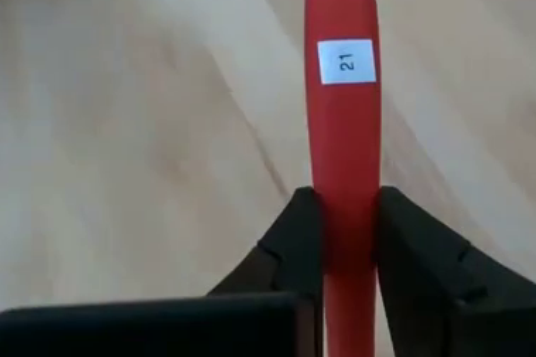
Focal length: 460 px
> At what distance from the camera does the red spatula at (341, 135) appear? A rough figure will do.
10 cm
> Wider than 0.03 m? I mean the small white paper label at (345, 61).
no
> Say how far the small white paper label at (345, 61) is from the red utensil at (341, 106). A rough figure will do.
1 cm
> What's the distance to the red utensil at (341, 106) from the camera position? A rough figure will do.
10 cm
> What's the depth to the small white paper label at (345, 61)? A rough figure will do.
10 cm
